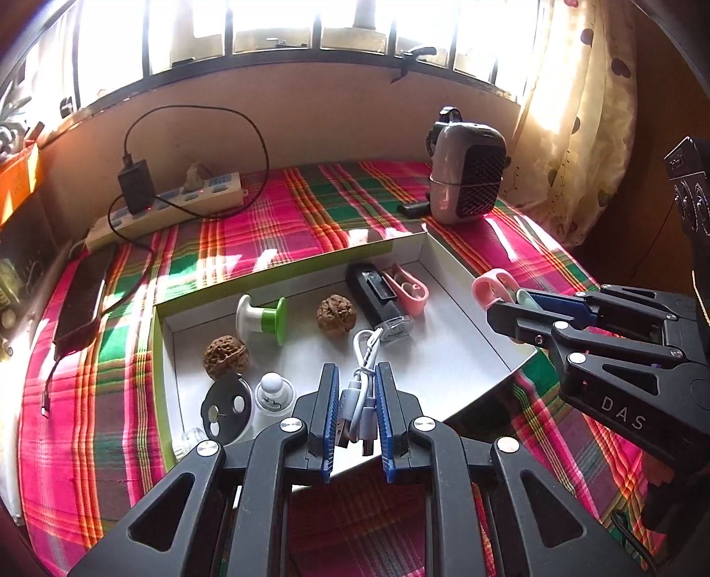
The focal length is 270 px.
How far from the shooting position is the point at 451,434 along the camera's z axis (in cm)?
7.2

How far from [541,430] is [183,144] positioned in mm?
567

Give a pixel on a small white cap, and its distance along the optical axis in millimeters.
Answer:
(273, 393), 138 millimeters

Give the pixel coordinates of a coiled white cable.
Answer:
(362, 377)

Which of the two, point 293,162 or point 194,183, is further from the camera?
point 293,162

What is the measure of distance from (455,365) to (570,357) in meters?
0.12

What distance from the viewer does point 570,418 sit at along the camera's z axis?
157 mm

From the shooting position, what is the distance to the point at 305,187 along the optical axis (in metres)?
0.38

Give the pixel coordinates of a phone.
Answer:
[82, 302]

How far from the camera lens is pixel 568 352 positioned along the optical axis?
86mm

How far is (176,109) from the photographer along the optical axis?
10.80 inches

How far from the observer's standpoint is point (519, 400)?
170mm

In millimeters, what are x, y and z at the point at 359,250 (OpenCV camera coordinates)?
(3, -42, 221)

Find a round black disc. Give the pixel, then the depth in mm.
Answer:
(226,406), 136 mm

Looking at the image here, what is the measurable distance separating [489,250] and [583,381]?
260 mm

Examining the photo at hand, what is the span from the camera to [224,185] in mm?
316

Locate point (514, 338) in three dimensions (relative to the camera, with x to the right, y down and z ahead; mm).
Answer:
(89, 21, 133)

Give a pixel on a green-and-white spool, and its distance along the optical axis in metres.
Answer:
(262, 318), 0.175 metres

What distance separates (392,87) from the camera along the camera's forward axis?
379 millimetres

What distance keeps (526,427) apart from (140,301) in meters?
0.35

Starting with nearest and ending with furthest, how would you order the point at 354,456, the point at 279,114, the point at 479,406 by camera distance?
the point at 354,456 → the point at 479,406 → the point at 279,114
